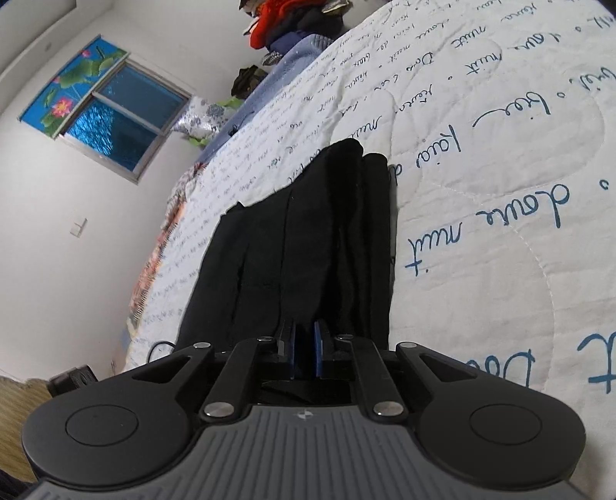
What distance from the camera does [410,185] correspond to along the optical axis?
164 millimetres

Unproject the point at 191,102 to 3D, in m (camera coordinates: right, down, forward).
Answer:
(-1.116, -1.512, 2.288)

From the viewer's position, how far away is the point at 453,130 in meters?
0.152

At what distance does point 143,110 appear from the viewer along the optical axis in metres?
2.253

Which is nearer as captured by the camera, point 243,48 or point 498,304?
point 498,304

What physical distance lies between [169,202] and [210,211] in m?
1.200

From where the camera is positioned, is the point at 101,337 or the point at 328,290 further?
the point at 101,337

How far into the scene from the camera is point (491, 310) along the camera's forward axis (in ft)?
0.315

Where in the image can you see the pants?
(308,238)

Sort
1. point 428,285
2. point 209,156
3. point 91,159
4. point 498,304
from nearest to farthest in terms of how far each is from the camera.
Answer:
point 498,304
point 428,285
point 209,156
point 91,159

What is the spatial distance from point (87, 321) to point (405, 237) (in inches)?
105.30

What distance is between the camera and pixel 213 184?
74.6 cm

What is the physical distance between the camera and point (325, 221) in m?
0.172

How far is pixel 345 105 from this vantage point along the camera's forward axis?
302 millimetres

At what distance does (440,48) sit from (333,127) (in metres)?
0.149

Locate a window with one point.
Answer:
[127, 118]

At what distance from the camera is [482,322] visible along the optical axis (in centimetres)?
9.7

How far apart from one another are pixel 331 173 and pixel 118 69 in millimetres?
3378

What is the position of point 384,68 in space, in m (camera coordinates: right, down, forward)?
(0.086, -0.218, 0.266)
